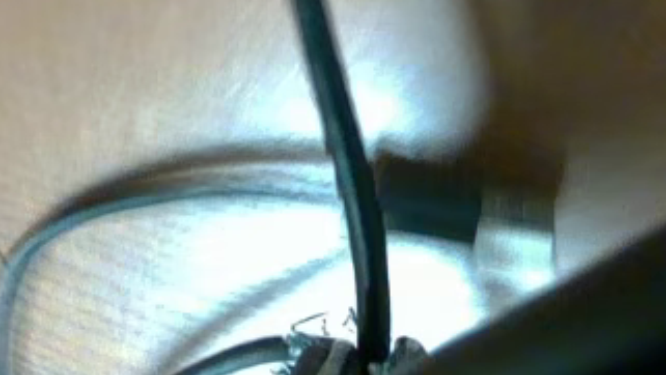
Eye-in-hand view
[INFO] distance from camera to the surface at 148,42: 12 cm
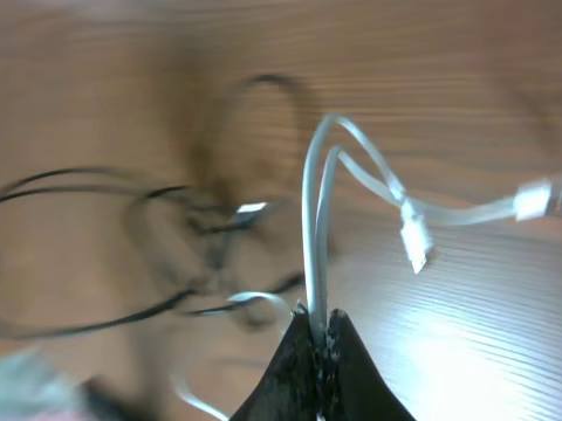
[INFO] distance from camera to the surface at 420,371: 30 cm
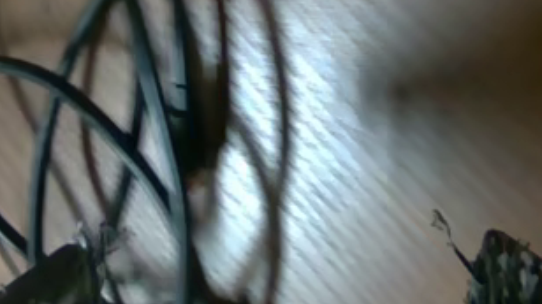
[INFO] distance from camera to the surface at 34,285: 8 cm
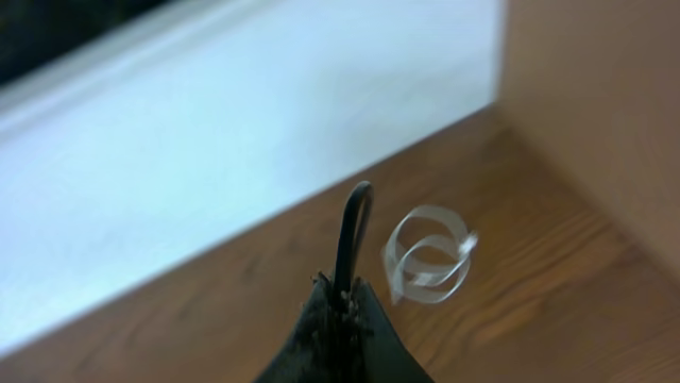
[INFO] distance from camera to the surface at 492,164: 60 cm
